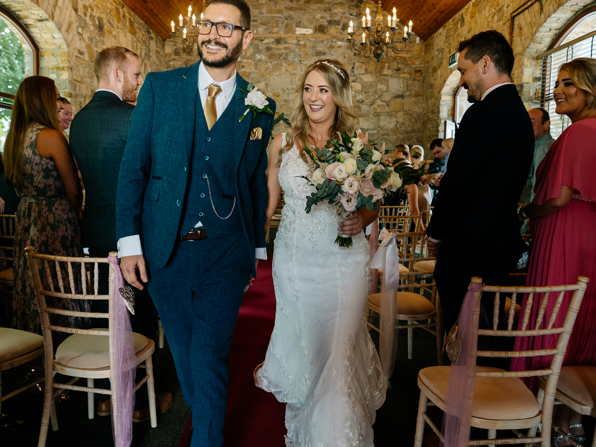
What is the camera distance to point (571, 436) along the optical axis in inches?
98.2

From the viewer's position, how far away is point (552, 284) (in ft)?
8.64

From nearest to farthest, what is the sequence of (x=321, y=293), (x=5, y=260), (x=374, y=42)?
(x=321, y=293) < (x=5, y=260) < (x=374, y=42)

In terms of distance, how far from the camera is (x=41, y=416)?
261 centimetres

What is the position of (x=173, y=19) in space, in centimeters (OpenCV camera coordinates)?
(-296, -485, 1006)

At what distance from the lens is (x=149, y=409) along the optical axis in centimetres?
268

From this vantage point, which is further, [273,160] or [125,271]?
[273,160]

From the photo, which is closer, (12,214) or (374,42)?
(12,214)

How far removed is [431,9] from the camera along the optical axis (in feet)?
30.3

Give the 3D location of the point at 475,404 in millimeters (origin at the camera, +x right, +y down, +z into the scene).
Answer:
(746, 765, 1979)

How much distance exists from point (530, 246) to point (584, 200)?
19.1 inches

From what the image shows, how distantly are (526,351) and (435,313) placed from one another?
1348 millimetres

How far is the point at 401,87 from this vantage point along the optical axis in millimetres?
10794

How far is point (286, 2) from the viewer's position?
10628 mm

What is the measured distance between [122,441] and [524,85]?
6.56 m

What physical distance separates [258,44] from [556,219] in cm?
940

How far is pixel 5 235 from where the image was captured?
354cm

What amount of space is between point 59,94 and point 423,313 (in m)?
5.81

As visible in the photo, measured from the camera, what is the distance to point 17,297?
2.74 m

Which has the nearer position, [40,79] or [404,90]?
[40,79]

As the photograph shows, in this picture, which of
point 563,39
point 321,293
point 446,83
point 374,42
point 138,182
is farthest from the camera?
point 446,83

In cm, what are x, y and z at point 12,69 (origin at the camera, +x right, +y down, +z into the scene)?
(-376, -202, 541)

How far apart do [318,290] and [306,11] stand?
392 inches
